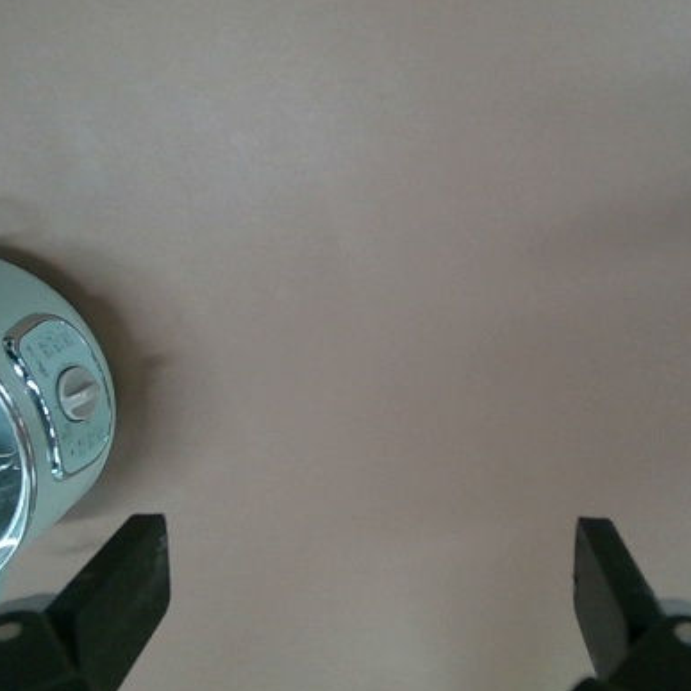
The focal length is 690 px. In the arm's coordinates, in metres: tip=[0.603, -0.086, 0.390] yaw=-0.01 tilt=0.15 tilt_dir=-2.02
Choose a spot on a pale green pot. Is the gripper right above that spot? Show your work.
Pale green pot: at (8, 395)
Spot straight below the gripper: (432, 261)
Offset right in the image ≈ -0.276 m
Offset up in the image ≈ -0.064 m
Image right, in the arm's axes = (cos(yaw), sin(yaw)) = (cos(-0.01), sin(-0.01)) = (1.000, -0.010)
Image up, in the arm's axes = (-sin(yaw), cos(yaw)) = (0.010, 1.000)
Move = offset right × image right + offset up × image up = -0.276 × (1.000, -0.010) + (-0.064) × (0.010, 1.000) = (-0.277, -0.061) m
New position = tip + move = (0.603, -0.086) + (-0.277, -0.061) = (0.326, -0.147) m
Distance to move = √((-0.277)² + (-0.061)²) = 0.284 m
Lined up (within 0.02 m)? 0.284 ≥ 0.02, so no
